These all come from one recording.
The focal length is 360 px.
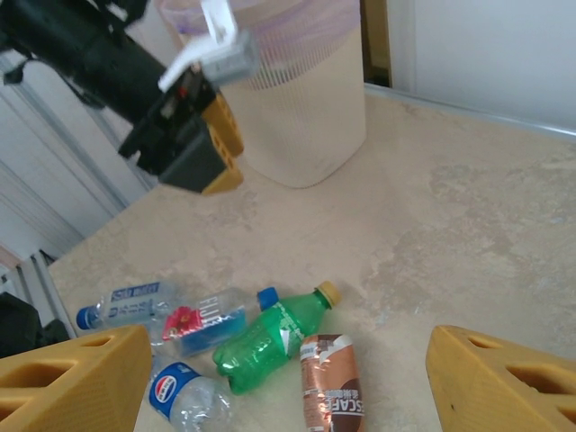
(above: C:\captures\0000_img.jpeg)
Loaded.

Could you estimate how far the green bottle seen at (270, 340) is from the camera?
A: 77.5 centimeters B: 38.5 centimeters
B: 38.5 centimeters
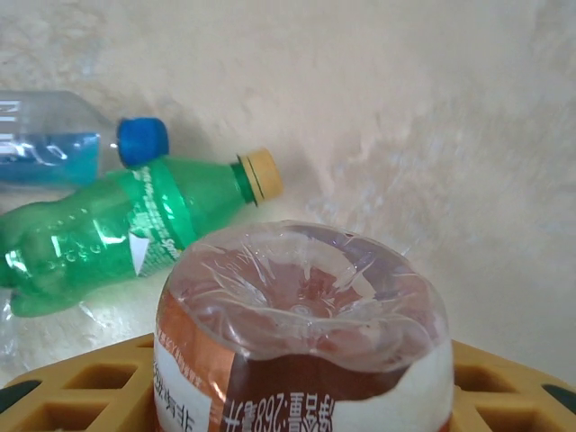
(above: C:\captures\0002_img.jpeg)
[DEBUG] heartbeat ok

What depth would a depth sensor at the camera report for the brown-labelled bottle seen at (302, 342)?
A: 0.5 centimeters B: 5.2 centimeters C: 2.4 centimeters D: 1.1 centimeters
B: 5.2 centimeters
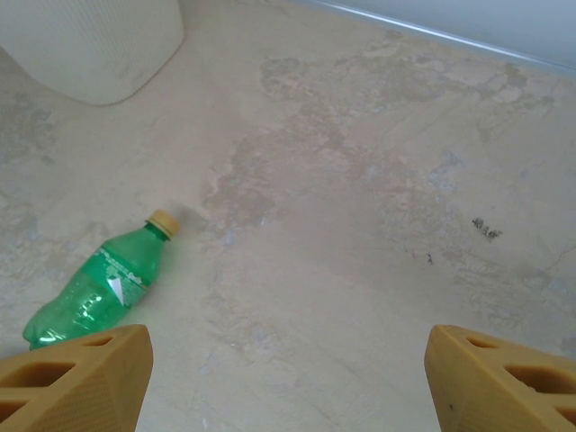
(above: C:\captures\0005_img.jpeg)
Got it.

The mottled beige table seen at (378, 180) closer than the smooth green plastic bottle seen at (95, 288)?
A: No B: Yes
A: No
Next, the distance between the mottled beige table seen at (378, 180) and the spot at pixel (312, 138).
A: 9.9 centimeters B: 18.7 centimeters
A: 9.9 centimeters
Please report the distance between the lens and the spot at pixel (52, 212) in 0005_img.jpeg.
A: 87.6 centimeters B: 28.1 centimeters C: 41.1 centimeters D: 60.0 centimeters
C: 41.1 centimeters
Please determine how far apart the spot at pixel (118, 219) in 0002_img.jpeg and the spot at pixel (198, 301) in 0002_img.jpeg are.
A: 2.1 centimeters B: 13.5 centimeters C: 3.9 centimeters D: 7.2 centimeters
B: 13.5 centimeters
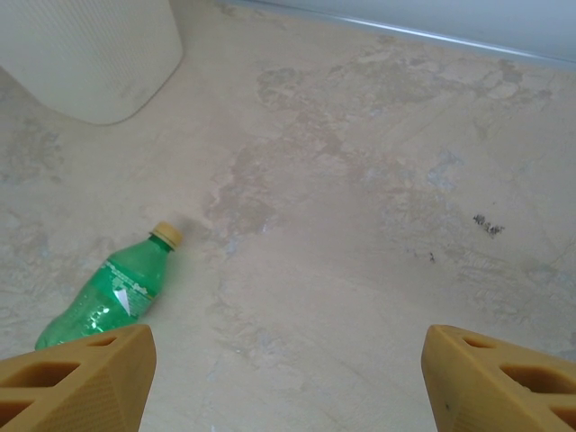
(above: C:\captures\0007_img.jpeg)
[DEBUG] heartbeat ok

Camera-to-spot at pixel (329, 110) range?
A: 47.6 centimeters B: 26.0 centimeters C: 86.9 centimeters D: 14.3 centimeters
A: 47.6 centimeters
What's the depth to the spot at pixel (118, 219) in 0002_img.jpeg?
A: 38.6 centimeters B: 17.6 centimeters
B: 17.6 centimeters
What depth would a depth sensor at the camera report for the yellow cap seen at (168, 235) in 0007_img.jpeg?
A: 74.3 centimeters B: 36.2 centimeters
B: 36.2 centimeters
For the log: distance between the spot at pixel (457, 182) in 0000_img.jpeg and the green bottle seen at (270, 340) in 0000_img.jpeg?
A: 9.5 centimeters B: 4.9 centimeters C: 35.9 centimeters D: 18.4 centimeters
C: 35.9 centimeters
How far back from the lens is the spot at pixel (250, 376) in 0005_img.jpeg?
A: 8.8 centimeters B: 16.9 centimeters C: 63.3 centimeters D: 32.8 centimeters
D: 32.8 centimeters
